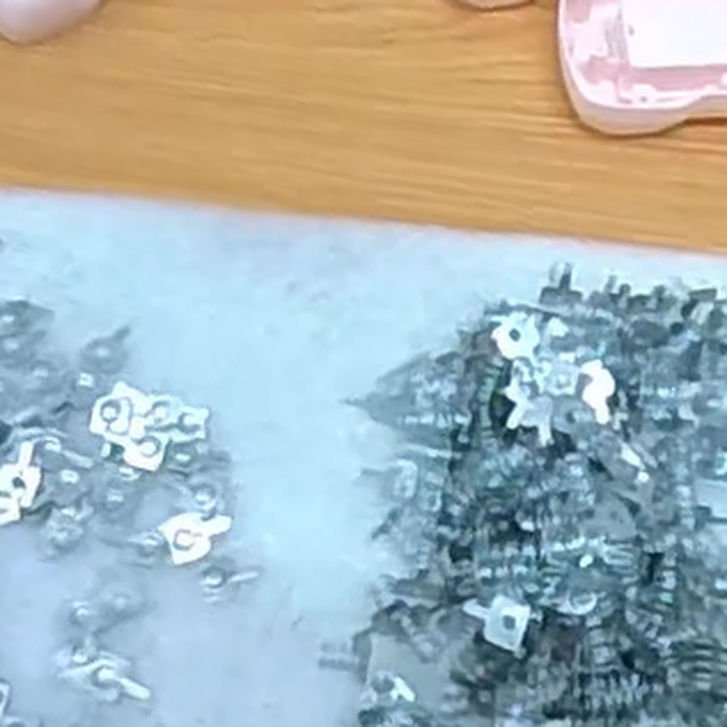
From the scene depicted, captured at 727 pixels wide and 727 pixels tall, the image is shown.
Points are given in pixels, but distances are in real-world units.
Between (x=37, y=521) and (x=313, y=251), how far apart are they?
99 mm

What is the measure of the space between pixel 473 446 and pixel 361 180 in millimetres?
98

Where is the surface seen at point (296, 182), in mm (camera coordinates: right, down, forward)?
(-18, -49, 366)

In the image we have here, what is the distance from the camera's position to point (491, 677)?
27.9 cm

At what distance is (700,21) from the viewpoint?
0.38 metres

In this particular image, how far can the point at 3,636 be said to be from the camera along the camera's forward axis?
0.972 ft

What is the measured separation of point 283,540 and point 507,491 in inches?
2.08

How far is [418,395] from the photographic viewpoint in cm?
31.2

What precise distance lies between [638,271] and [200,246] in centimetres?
11.1

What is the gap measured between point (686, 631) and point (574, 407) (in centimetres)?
5.4

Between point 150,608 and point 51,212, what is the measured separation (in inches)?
4.54

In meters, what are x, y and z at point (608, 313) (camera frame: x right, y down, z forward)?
(0.058, -0.012, 0.322)

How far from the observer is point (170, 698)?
0.29 m

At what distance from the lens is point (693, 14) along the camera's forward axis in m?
0.38

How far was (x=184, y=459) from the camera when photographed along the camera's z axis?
1.034 feet

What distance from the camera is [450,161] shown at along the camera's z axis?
1.223ft

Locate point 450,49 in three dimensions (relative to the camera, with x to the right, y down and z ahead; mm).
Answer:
(25, -91, 392)

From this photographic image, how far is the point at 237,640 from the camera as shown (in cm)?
29.5
